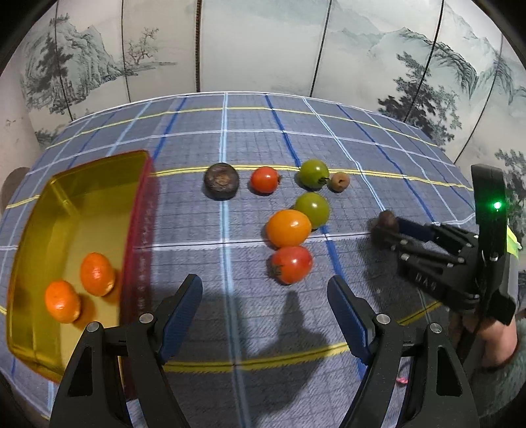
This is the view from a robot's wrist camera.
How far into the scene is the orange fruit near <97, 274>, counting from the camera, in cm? 12.2 cm
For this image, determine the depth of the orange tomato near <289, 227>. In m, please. 0.168 m
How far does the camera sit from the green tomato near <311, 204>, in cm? 18.6 cm
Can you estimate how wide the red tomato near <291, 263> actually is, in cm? 3.4 cm
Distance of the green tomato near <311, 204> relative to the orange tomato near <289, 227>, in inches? 1.4 in
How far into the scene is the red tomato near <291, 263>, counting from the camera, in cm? 15.2 cm
